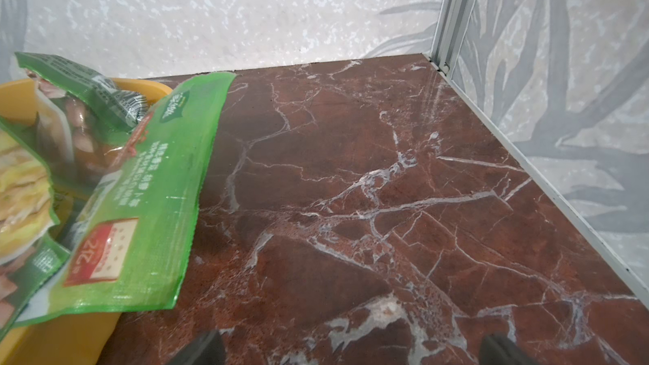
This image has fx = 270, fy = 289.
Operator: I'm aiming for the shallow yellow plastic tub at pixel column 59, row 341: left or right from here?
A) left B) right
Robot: A
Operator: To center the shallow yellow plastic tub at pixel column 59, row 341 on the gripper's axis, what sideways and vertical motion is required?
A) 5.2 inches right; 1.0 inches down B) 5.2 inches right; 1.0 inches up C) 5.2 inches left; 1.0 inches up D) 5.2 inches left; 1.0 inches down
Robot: D
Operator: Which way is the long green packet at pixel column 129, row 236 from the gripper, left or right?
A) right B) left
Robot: B
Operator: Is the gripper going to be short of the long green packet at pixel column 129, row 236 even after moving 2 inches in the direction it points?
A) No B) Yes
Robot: A
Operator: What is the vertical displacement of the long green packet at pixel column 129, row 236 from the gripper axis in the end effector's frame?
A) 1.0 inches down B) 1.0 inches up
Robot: B
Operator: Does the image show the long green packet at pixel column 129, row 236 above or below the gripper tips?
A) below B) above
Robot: B
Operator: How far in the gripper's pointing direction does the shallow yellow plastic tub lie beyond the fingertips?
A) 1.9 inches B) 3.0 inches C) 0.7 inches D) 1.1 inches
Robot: C
